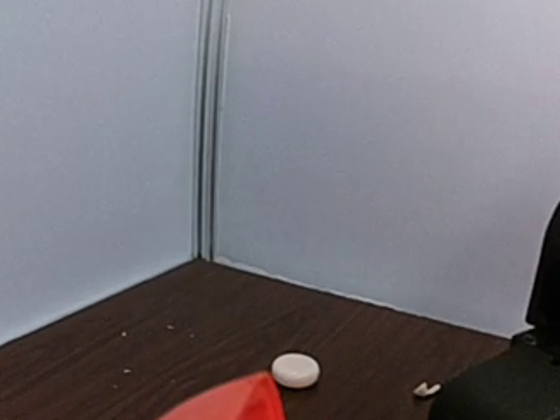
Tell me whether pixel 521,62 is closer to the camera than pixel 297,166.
Yes
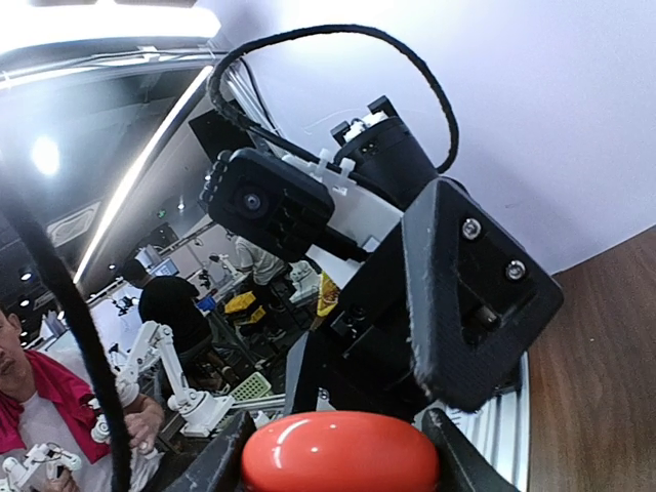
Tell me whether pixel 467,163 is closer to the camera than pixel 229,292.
Yes
